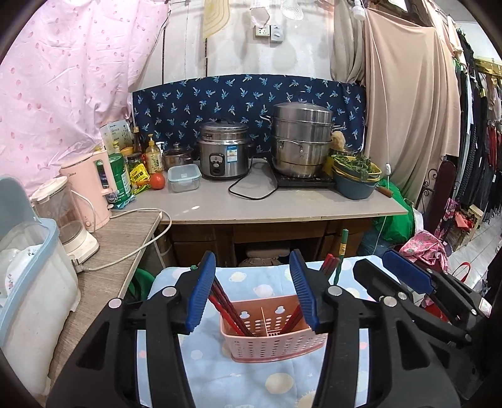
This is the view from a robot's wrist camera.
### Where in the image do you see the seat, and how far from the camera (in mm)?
no seat visible

### Find the pink kettle and give the pixel.
(91, 185)

### Find the stacked steel steamer. Give the pixel, then the depth in mm.
(301, 138), 740 mm

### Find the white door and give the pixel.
not in the image

### how far away is the long grey counter seen at (282, 204) from the camera in this shot
Measure in mm. Leave out the unit.
731

